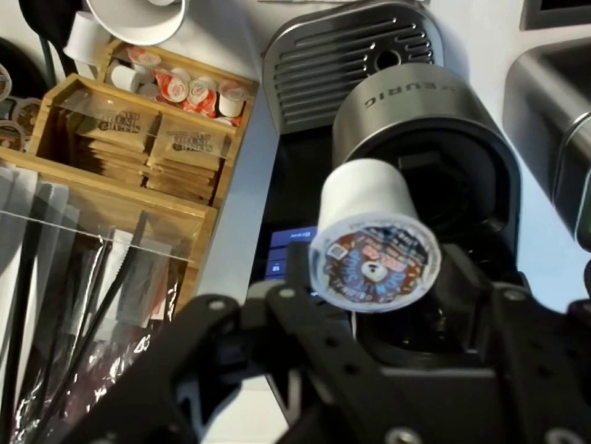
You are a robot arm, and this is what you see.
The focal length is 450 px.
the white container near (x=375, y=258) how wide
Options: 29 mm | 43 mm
43 mm
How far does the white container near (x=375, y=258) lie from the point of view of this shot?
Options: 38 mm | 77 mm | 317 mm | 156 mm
156 mm
